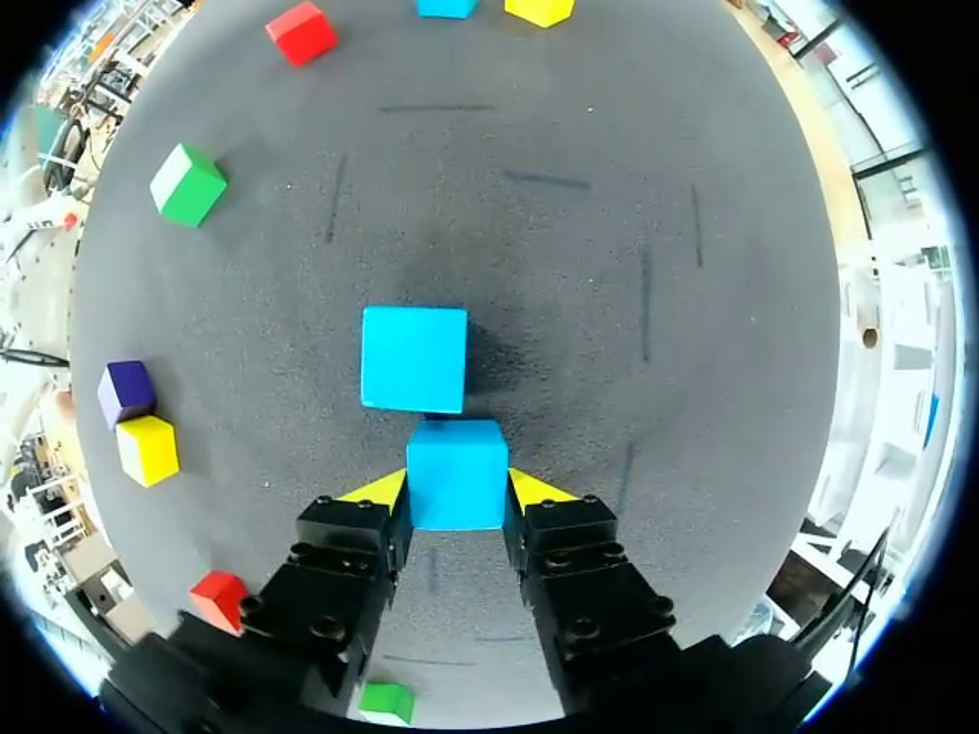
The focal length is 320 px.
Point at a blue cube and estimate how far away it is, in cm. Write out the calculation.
Position in the image: (413, 350)
Endpoints: (411, 411), (415, 308)
Size in the image = sqrt((415 - 411)**2 + (411 - 308)**2) = 103 px
True size ~ 2.9 cm
Distance = focal length * true size / size in the image = 320 * 2.9 / 103 = 9.0 cm
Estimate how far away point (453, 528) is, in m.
0.09
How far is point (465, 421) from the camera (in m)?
0.11
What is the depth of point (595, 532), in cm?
6.3
